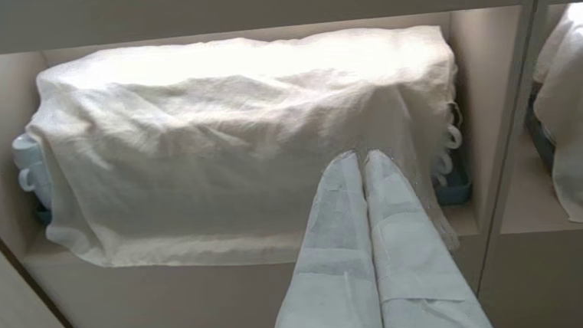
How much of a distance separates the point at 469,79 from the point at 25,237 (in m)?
0.835

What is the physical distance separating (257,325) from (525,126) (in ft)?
2.241

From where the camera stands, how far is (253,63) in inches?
35.43

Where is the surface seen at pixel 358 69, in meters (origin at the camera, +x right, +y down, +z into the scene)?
(0.111, -0.156, 0.843)

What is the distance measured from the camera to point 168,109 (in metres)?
0.884

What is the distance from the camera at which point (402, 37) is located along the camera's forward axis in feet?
2.968

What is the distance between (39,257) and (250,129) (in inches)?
18.67

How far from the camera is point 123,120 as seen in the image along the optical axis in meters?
0.885

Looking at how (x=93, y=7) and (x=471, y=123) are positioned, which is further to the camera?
(x=471, y=123)

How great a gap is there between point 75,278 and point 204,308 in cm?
24.6

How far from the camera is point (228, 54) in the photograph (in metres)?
0.933

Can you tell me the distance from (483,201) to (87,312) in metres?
0.784

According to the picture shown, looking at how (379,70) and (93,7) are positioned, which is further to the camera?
(379,70)

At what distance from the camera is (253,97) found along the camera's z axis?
2.838 ft

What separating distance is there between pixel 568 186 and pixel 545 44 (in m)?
0.251

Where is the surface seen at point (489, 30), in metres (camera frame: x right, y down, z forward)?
(0.273, -0.184, 0.697)

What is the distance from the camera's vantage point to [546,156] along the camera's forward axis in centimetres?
92.1

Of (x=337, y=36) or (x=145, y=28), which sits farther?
(x=337, y=36)

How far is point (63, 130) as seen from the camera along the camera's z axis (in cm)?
89.2

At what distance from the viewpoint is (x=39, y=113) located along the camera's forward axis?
36.60 inches

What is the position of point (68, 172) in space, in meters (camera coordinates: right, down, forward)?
(-0.389, 0.017, 0.901)
